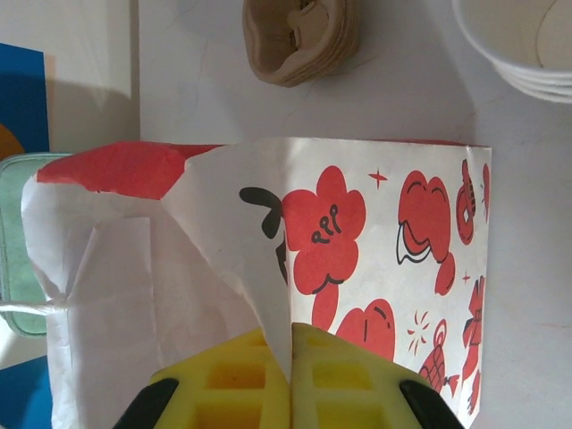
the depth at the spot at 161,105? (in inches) 22.9 in
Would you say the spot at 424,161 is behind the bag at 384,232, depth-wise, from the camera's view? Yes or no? yes
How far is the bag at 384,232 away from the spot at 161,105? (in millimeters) 534 mm
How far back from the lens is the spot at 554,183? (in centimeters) 23.8 cm
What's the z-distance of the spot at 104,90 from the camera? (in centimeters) 65.7 cm
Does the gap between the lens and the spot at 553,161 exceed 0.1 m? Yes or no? yes
